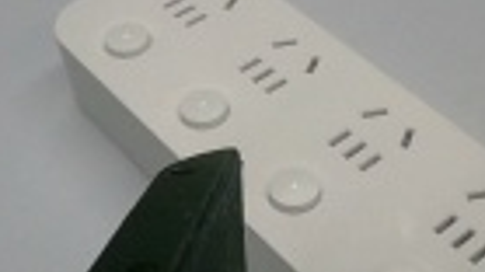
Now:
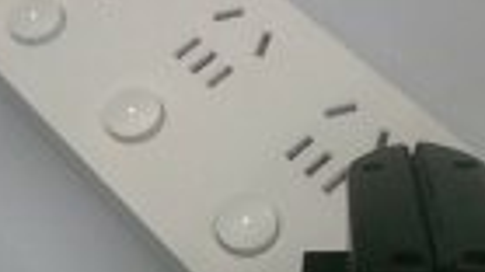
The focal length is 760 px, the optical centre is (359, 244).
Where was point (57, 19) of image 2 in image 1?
[145, 40]
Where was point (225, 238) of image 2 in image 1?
[274, 199]
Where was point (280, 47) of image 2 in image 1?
[326, 68]
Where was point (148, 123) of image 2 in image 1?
[215, 115]
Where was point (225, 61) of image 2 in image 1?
[280, 75]
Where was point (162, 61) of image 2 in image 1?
[229, 73]
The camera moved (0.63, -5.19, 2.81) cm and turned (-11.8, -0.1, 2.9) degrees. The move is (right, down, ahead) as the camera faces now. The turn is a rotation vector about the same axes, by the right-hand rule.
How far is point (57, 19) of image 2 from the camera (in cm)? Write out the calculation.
Match in image 1: (145, 40)
Lens distortion: small
With the camera's turn undone = (145, 40) rotated by (11.8, 0.1, -2.9) degrees = (114, -128)
Disparity in y = -128 - 19 = -147 px
Pixels from centre = -128 - 244 = -372 px
Depth = (focal length * move down - pixels from centre * move ahead) / disparity = (760 * (-5.19) - (-372) * 2.81) / (-147) = (-3944.4 - (-1045.32)) / (-147) = -2899.08 / (-147) = 19.7 cm
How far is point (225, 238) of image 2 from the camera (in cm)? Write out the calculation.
Match in image 1: (274, 199)
Lens distortion: small
With the camera's turn undone = (274, 199) rotated by (11.8, 0.1, -2.9) degrees = (266, 42)
Disparity in y = 42 - 238 = -196 px
Pixels from centre = 42 - 244 = -202 px
Depth = (focal length * move down - pixels from centre * move ahead) / disparity = (760 * (-5.19) - (-202) * 2.81) / (-196) = (-3944.4 - (-567.62)) / (-196) = -3376.78 / (-196) = 17.2 cm
